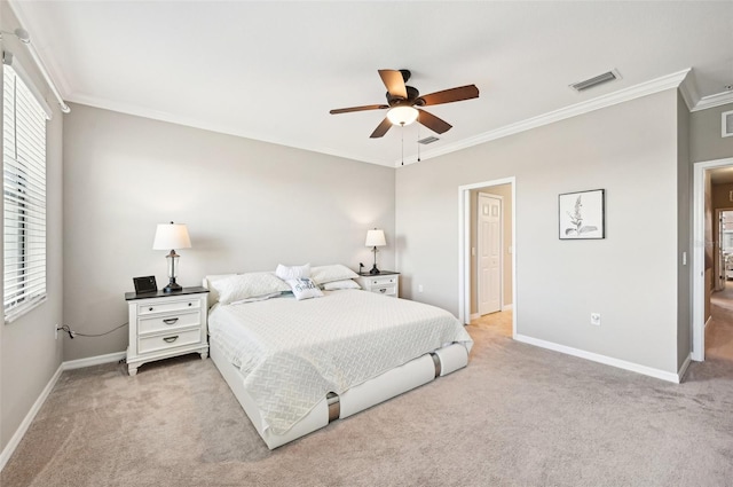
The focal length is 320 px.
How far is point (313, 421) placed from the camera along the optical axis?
204 centimetres

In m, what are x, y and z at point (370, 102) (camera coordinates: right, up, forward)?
(0.04, 1.40, 3.14)

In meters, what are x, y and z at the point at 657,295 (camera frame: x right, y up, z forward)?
(2.62, -0.46, 2.83)

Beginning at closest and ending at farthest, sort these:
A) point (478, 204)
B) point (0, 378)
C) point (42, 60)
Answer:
1. point (0, 378)
2. point (42, 60)
3. point (478, 204)

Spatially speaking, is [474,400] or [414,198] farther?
[414,198]

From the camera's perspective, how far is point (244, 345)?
2318 millimetres

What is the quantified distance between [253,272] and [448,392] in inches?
106

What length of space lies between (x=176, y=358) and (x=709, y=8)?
502cm

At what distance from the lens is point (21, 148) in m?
2.12

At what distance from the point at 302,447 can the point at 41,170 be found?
2862mm

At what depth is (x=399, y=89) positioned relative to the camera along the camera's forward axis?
2.30 m

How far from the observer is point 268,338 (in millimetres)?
2229

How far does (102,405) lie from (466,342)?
3023 mm

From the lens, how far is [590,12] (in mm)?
1931

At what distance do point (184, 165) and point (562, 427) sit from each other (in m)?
4.25

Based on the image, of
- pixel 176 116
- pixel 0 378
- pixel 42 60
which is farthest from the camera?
pixel 176 116

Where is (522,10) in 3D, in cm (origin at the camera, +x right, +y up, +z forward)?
(95, 141, 191)

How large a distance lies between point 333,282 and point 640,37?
3.67 m

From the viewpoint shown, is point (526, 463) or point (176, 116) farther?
point (176, 116)

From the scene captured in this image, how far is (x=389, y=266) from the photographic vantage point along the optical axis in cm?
549

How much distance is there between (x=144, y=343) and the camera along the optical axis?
295 cm

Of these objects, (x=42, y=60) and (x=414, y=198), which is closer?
(x=42, y=60)

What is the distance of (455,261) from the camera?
4625mm
